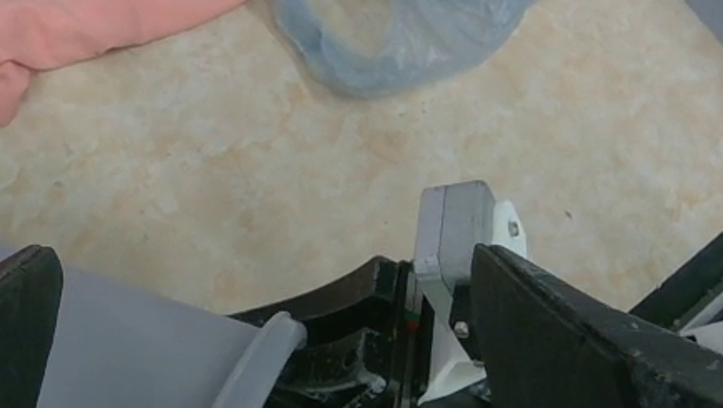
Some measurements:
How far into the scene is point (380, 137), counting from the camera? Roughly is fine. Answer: Depth: 56cm.
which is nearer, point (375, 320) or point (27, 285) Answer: I'd say point (27, 285).
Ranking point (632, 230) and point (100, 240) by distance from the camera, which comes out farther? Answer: Point (632, 230) is deeper.
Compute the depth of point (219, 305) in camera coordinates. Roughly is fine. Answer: The camera is 47cm from point (219, 305).
